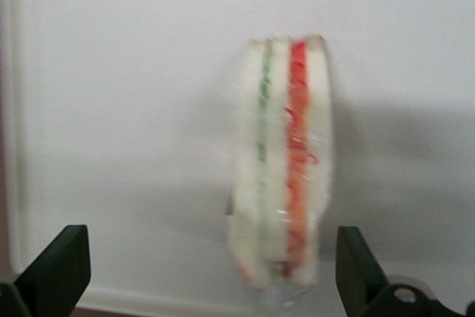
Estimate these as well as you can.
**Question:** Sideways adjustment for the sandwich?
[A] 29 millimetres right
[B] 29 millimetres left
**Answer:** A

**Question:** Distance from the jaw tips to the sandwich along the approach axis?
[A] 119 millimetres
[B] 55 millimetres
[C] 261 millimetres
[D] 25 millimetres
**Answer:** B

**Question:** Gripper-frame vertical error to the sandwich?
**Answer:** 10 millimetres up.

